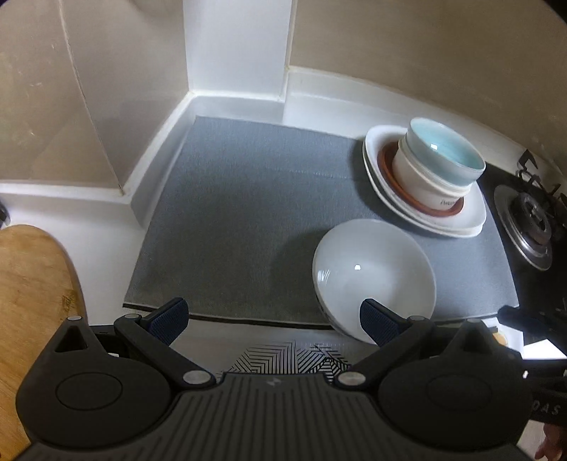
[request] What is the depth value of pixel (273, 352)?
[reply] 0.213 metres.
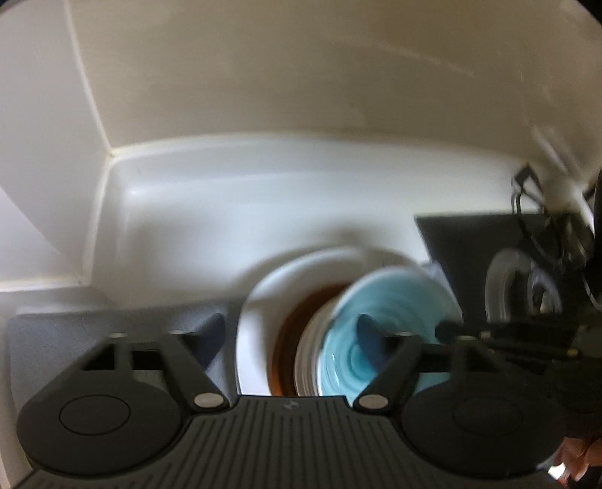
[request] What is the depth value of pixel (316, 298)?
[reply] 0.230 metres.
